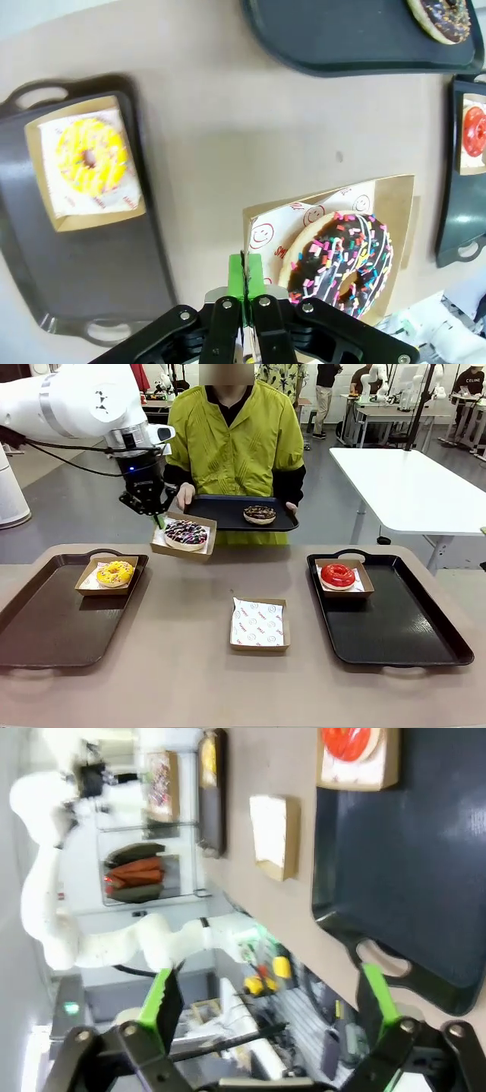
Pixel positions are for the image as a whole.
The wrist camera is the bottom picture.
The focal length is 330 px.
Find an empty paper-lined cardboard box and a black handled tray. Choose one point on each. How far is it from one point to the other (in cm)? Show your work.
Empty paper-lined cardboard box: pixel (275, 833), depth: about 60.2 cm
Black handled tray: pixel (442, 837), depth: about 29.1 cm
Offset in the image plane: about 16.0 cm
Depth offset = 60.2 - 29.1 = 31.1 cm
Straight-line distance = sqrt(offset in the image plane^2 + depth offset^2) = sqrt(16.0^2 + 31.1^2) = 35.0 cm
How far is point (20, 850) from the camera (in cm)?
313.8
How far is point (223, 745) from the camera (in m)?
0.838
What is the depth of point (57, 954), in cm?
78.5
